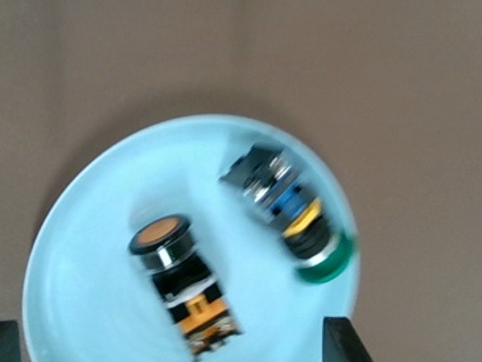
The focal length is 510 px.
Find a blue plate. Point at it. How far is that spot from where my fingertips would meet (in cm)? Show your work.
Where the fingertips would meet: at (174, 328), depth ≈ 16.4 cm
Blue plate: at (110, 354), depth ≈ 27.8 cm
Forward = object depth - fingertip depth = 27.8 - 16.4 = 11.4 cm
Right of the fingertips ≈ -4.2 cm
Down from the fingertips ≈ 5.8 cm
Distance = √(forward² + right² + down²) = √(11.4² + (-4.2)² + 5.8²) = 13.5 cm
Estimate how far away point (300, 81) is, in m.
0.30
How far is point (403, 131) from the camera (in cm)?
32.1
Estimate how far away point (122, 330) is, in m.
0.28
